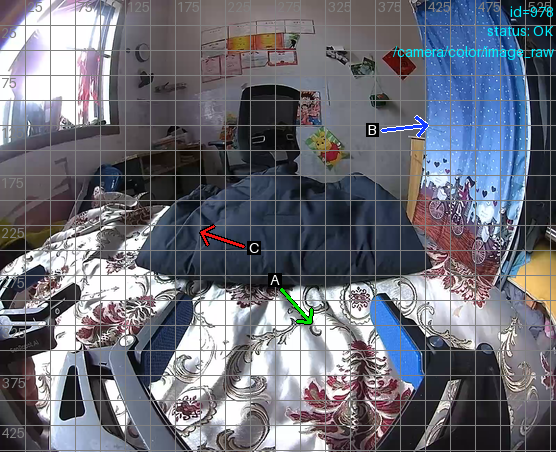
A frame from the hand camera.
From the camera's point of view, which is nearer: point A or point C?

point A

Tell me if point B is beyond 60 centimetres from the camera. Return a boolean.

true

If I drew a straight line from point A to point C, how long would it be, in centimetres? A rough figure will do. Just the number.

24

